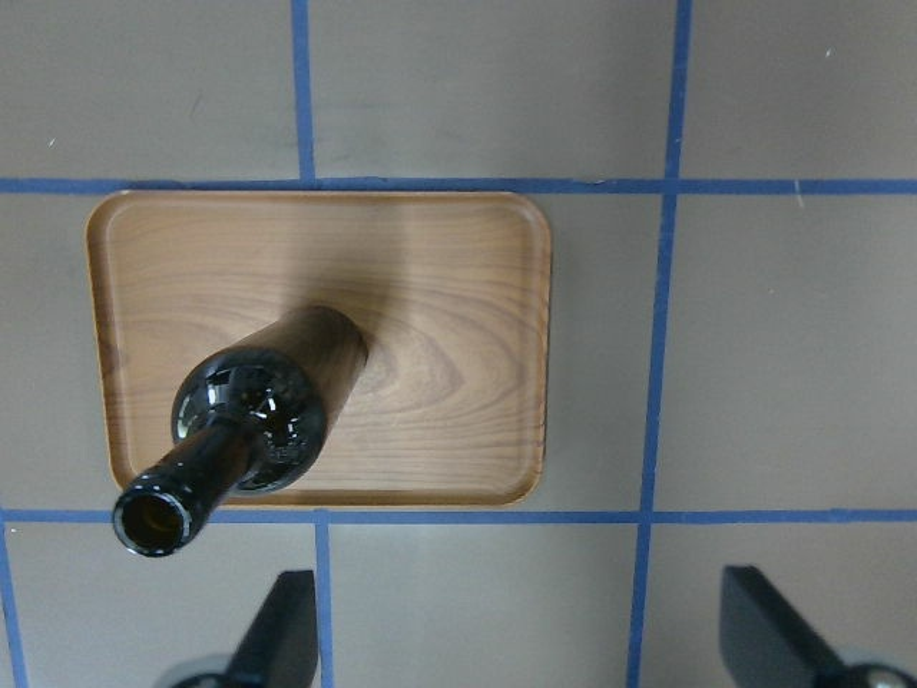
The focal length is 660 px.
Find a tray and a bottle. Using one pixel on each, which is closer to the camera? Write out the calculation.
Tray: pixel (440, 275), depth ≈ 45.3 cm
Bottle: pixel (255, 409), depth ≈ 28.8 cm
Compare the depths: 28.8 < 45.3
Closer: bottle
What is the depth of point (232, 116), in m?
0.432
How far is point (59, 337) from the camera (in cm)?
46.2
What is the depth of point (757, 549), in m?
0.503
